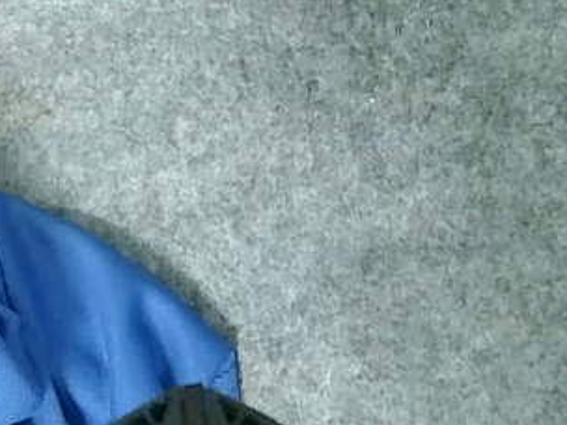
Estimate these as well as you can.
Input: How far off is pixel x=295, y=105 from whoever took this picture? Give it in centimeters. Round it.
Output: 24 centimeters
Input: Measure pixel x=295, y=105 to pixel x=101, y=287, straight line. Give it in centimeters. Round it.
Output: 7 centimeters
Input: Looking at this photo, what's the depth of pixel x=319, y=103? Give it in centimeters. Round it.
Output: 24 centimeters
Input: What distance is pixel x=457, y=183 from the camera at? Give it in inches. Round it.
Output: 10 inches
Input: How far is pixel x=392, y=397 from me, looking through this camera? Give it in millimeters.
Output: 248 millimeters
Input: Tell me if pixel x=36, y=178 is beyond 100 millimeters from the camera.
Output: yes
